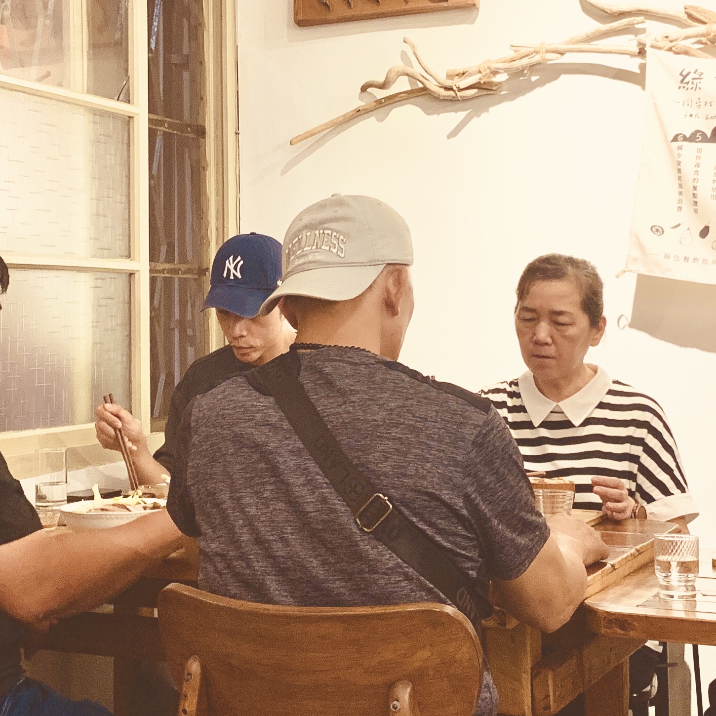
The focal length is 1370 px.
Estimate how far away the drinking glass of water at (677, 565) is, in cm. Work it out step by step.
Edges: (676, 532), (676, 598)
Real span ≈ 9.9 cm
Span in the image = 598 − 532 = 66 px
Distance = focal length × real span / span in the image = 1370 × 9.9 / 66 = 205.5 cm
